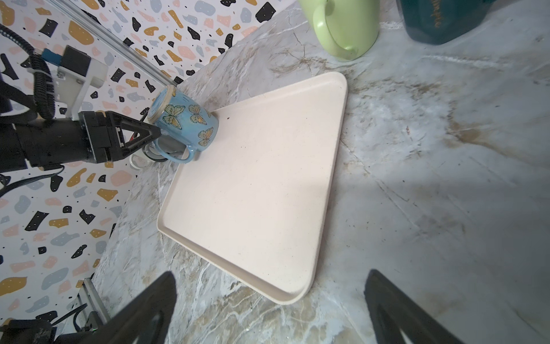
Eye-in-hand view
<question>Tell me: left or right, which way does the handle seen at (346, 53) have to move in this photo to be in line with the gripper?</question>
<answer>left</answer>
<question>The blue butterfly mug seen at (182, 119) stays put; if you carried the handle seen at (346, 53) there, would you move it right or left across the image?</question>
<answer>left</answer>
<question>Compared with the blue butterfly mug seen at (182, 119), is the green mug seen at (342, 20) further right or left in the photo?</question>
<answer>right</answer>
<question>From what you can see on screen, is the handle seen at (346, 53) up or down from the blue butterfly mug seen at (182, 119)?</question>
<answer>up</answer>
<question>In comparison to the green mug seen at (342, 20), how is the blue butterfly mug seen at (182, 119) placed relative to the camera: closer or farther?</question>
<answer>farther</answer>
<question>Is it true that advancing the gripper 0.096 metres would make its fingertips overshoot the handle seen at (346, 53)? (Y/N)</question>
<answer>N</answer>
